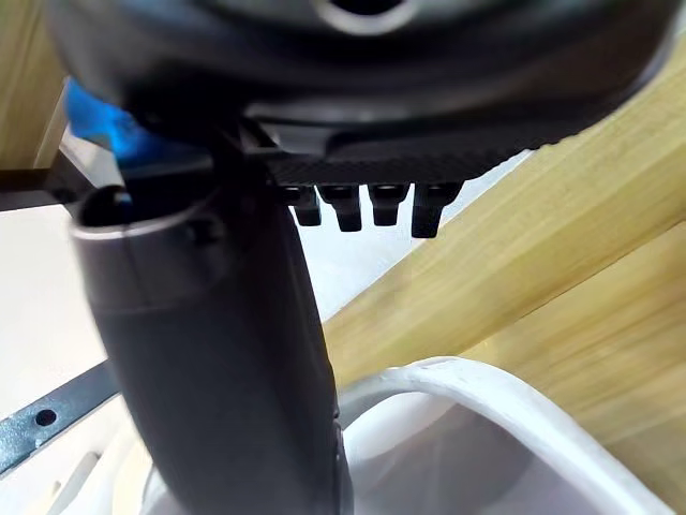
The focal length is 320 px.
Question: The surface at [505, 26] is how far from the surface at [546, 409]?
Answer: 9.5 cm

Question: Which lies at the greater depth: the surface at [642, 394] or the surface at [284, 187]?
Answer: The surface at [642, 394]

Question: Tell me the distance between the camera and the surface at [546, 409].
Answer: 9.1 cm

